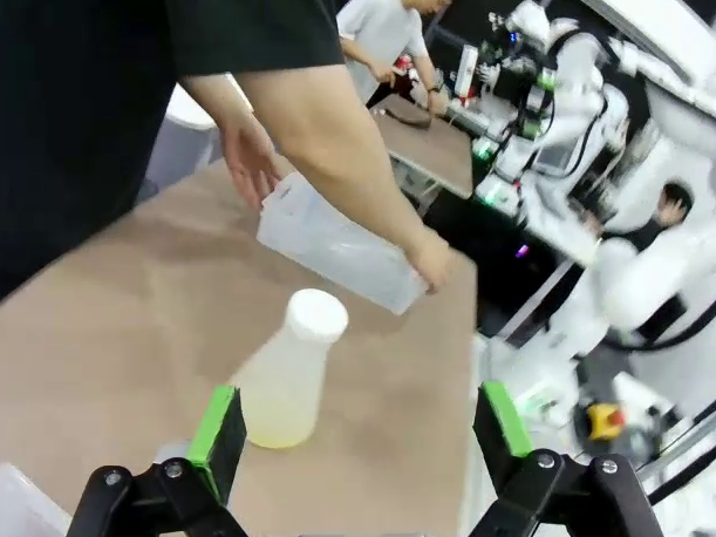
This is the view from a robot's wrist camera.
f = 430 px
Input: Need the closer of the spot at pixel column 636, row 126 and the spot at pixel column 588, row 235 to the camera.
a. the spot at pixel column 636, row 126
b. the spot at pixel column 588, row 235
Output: b
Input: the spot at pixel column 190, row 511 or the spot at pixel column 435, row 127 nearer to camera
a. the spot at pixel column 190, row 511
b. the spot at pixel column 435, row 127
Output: a
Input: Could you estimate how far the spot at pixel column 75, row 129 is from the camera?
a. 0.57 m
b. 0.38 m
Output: b
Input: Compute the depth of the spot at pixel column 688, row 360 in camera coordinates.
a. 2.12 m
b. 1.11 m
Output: a
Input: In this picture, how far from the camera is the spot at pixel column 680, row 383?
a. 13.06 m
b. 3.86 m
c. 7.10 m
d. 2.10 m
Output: d
